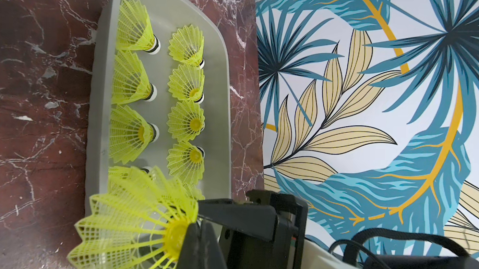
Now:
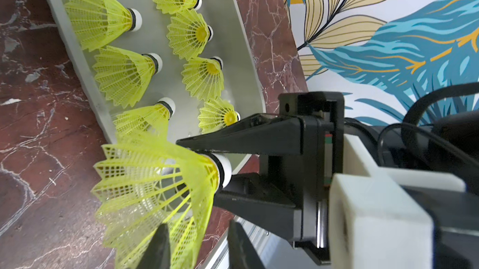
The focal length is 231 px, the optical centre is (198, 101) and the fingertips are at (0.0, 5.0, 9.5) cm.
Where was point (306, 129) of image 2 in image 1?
[279, 221]
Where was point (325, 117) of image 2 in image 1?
[292, 220]
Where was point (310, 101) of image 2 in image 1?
[280, 202]
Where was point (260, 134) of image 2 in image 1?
[240, 210]
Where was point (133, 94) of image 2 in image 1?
[126, 153]
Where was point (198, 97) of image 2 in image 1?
[175, 177]
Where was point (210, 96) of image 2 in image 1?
[186, 181]
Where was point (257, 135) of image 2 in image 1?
[238, 211]
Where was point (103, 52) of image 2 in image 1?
[118, 109]
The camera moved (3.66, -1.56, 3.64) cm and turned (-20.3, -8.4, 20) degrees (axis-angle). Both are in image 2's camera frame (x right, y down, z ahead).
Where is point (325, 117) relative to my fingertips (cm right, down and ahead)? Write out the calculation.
Same point in image 1: (292, 220)
Lens distortion: small, but non-square pixels can throw off triangulation
Depth ~ 14.4 cm
Right of the camera = (x - centre x) * depth / focal length = (325 - 198) * 14.4 / 231 = 7.9 cm
Down from the camera = (y - centre y) * depth / focal length = (117 - 101) * 14.4 / 231 = 1.0 cm
Offset = (right, down, depth) - fingertips = (7.9, 1.0, 14.4) - (0.0, 5.0, 9.5) = (7.9, -4.0, 4.9) cm
Between the fingers? no
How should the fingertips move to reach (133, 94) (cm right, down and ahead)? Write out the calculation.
Same point in image 1: (126, 153)
Lens distortion: small
With the camera's turn undone = (126, 153) rotated by (20.3, 8.4, -20) degrees = (170, 86)
Disparity in x = 170 - 133 = 37 px
Pixels from centre = 170 - 198 = -28 px
Depth = (focal length * move right - pixels from centre * move ahead) / disparity = (231 * 3.66 - (-28) * 3.64) / 37 = (845.46 - (-101.92)) / 37 = 947.38 / 37 = 25.6 cm
Right of the camera = (x - centre x) * depth / focal length = (133 - 198) * 25.6 / 231 = -7.2 cm
Down from the camera = (y - centre y) * depth / focal length = (94 - 101) * 25.6 / 231 = -0.8 cm
Offset = (right, down, depth) - fingertips = (-7.2, -0.8, 25.6) - (0.0, 5.0, 9.5) = (-7.2, -5.8, 16.1) cm
Between the fingers? no
